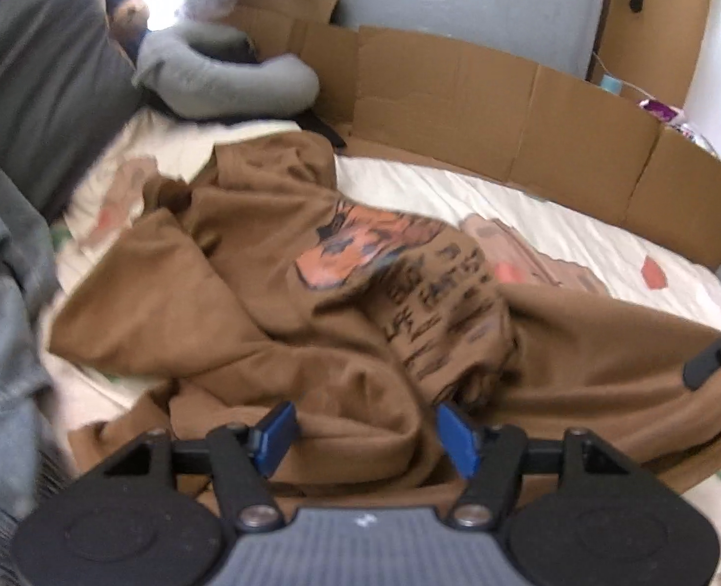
- closer one? point 585,184 / point 607,257
= point 607,257
- What's the additional depth of point 602,128 compared with point 469,497? Answer in millimetres. Roughly is fine. Just the number.
= 357
- Is point 420,182 or point 148,535 the nearer one?
= point 148,535
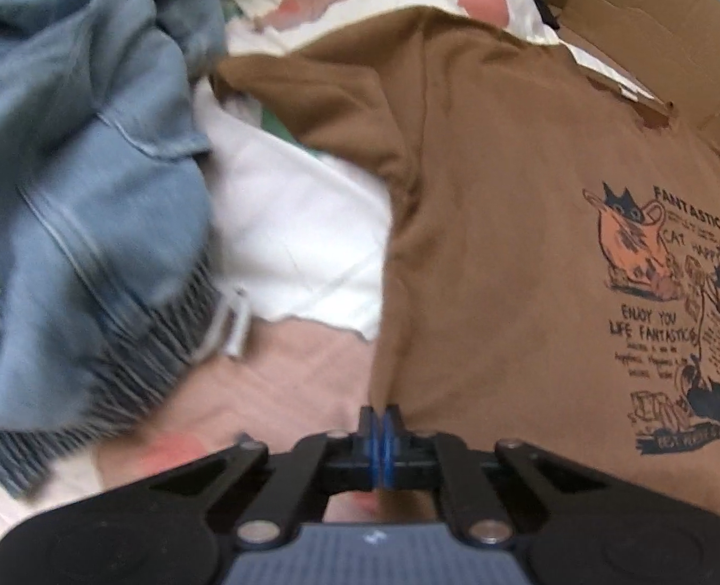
- closer one? point 44,324 / point 383,64
= point 44,324
- What's the additional depth of point 621,251 compared with point 122,102? Answer in millimetres. Roughly is fine. Just the number.
= 50
- Is point 322,295 or point 369,19 the nearer one?
= point 322,295
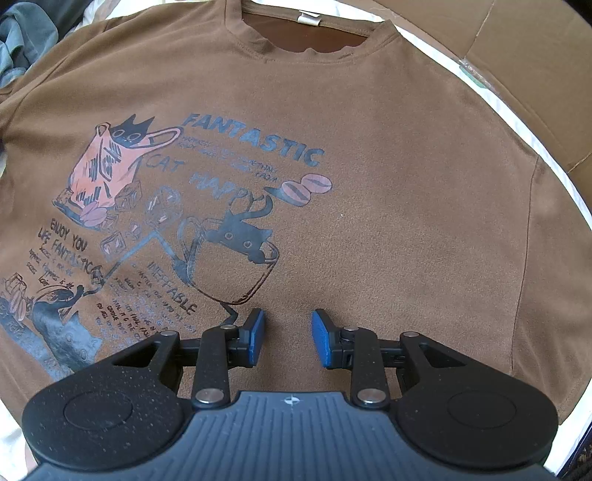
- closer one? point 485,331 / point 193,46
= point 485,331
- Is point 278,115 or point 205,387 the nearer one?
= point 205,387
